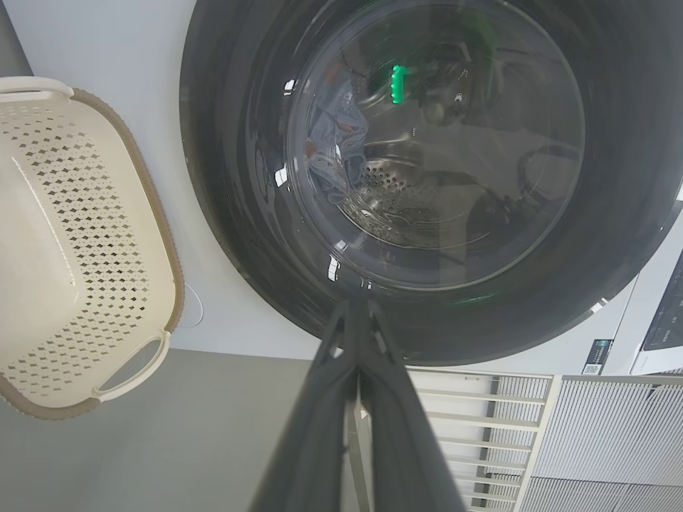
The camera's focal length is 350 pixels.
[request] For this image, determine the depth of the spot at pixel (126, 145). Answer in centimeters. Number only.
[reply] 39.2
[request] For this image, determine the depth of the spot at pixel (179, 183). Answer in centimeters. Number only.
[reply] 42.2
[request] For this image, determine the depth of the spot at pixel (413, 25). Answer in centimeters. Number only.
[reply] 30.4
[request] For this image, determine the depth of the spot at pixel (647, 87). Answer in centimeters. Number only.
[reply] 24.1
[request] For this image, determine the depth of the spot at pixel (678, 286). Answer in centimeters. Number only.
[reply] 33.9
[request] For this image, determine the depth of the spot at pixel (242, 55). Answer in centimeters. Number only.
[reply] 30.1
